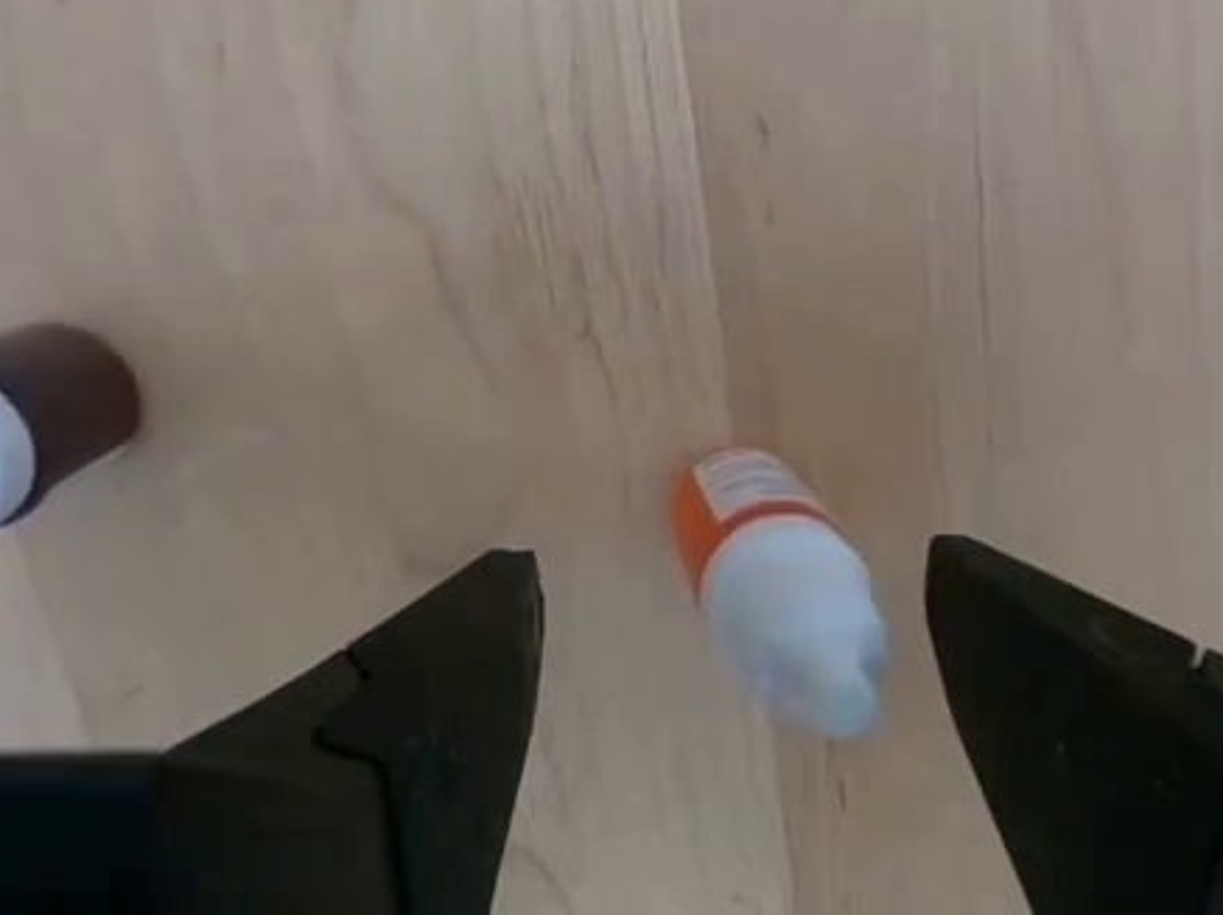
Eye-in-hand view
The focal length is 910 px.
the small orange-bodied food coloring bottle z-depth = 8.4 cm
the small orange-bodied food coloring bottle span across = 1.6 cm
